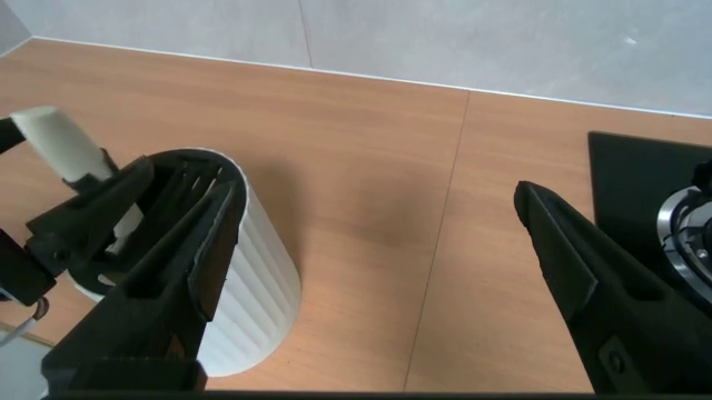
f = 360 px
Work out how far the surface at (688,36) is from the camera's viewpoint. (in mm) Answer in JSON.
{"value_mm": 509}
dist the surface at (178,109) to the surface at (104,226) (mm)? Answer in JSON.
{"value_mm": 549}
How do the surface at (255,127) and the surface at (683,233) compare, which is closer to the camera? Answer in JSON.
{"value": "surface at (683,233)"}
Estimate the camera's range to the surface at (666,240). (in mm) Answer in JSON.
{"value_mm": 449}
Give me the range from the camera to the surface at (178,109). (in mm) Answer in JSON.
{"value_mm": 725}
I want to know how far the surface at (104,226) is from the camera. (in mm) Answer in JSON.
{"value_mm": 245}
In this picture, how far from the camera is the surface at (322,220) (mm)? Answer in JSON.
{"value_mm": 529}
